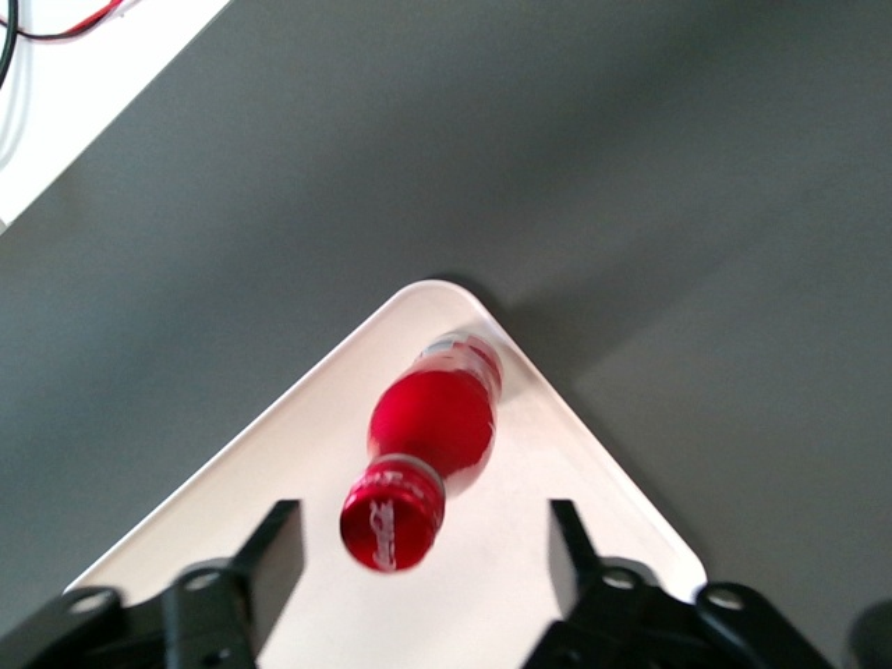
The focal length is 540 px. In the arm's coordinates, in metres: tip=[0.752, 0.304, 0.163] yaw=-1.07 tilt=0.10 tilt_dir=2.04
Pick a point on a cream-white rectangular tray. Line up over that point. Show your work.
Cream-white rectangular tray: pixel (475, 606)
Going straight down, the gripper lands at: (418, 519)
Offset right in the image ≈ 0.005 m
Offset up in the image ≈ -0.141 m
Image right, in the arm's axes = (cos(yaw), sin(yaw)) = (cos(-1.07), sin(-1.07)) = (0.480, -0.877)
Image up, in the arm's axes = (-sin(yaw), cos(yaw)) = (0.877, 0.480)
Move = offset right × image right + offset up × image up = 0.005 × (0.480, -0.877) + (-0.141) × (0.877, 0.480) = (-0.121, -0.072) m
New position = tip + move = (0.752, 0.304) + (-0.121, -0.072) = (0.631, 0.232) m
Length of the move = √((-0.121)² + (-0.072)²) = 0.141 m
Already lined up (within 0.02 m)? 0.141 ≥ 0.02, so no
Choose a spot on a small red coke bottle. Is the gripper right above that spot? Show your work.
Small red coke bottle: pixel (432, 428)
Going straight down, the gripper lands at: (418, 519)
Offset right in the image ≈ 0.000 m
Offset up in the image ≈ 0.017 m
Image right, in the arm's axes = (cos(yaw), sin(yaw)) = (cos(-1.07), sin(-1.07)) = (0.480, -0.877)
Image up, in the arm's axes = (-sin(yaw), cos(yaw)) = (0.877, 0.480)
Move = offset right × image right + offset up × image up = 0.000 × (0.480, -0.877) + 0.017 × (0.877, 0.480) = (0.015, 0.008) m
New position = tip + move = (0.752, 0.304) + (0.015, 0.008) = (0.767, 0.312) m
Length of the move = √(0.015² + 0.008²) = 0.017 m
Lined up (within 0.02 m)? 0.017 < 0.02, so yes
